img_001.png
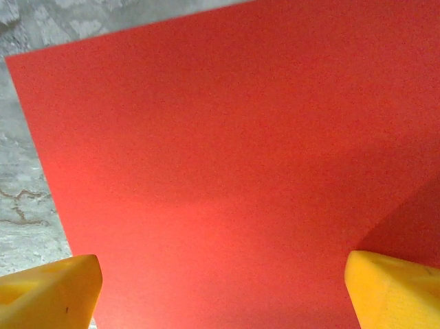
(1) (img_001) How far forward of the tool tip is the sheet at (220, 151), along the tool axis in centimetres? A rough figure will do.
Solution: 2 centimeters
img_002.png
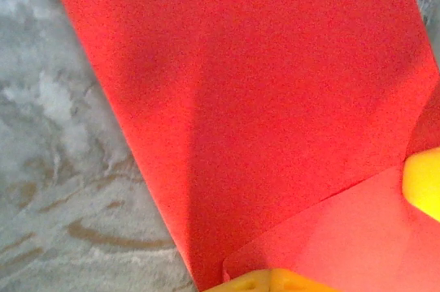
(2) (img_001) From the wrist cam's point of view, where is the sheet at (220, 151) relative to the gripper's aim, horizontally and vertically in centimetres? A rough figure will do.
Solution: left by 0 centimeters, up by 4 centimeters
